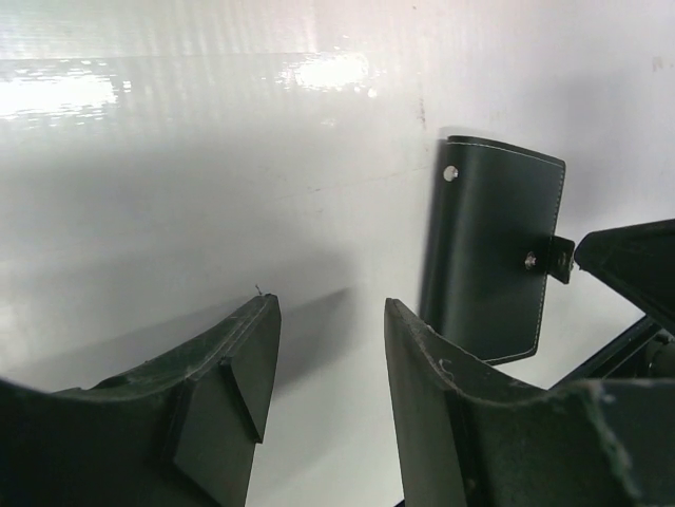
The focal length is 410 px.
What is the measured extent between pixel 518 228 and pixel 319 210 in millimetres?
101

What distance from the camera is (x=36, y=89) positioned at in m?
0.107

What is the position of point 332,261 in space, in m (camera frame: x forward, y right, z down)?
(0.166, -0.002, 0.003)

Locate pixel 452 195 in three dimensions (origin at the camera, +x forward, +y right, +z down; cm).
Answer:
(17.9, 5.0, -2.6)

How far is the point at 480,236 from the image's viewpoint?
0.603 feet

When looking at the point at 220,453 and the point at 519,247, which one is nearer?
the point at 220,453

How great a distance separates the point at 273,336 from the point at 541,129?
0.610ft

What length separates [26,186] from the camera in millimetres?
109

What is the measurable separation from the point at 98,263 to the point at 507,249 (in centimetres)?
16.8

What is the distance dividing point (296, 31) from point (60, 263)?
105mm

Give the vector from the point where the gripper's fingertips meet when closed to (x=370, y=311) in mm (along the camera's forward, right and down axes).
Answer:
(31, 19, 8)

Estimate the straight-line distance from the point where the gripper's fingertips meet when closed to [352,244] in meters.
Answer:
0.030

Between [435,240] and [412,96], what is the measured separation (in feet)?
0.208

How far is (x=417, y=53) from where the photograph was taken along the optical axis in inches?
6.71

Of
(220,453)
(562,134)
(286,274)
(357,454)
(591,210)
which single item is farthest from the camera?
(591,210)

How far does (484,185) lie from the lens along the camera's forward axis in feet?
0.590

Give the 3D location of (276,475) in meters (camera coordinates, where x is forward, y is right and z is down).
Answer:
(0.169, -0.025, 0.091)

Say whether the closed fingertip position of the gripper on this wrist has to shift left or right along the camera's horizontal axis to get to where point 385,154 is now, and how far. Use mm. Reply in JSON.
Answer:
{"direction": "right", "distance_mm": 24}

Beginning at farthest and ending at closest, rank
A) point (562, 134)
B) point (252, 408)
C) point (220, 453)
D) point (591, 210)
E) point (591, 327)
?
point (591, 327) > point (591, 210) > point (562, 134) > point (252, 408) > point (220, 453)

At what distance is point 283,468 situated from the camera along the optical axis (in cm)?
17.0

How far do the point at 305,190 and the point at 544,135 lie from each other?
153mm

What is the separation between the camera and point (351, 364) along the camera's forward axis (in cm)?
18.0

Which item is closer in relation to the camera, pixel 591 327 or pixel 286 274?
pixel 286 274

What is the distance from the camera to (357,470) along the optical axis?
19.4 centimetres

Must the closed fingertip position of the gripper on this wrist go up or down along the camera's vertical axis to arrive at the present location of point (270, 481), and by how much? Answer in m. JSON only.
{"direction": "down", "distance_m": 0.077}

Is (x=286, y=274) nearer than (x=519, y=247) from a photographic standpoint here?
Yes

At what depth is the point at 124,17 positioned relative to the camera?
0.114 meters
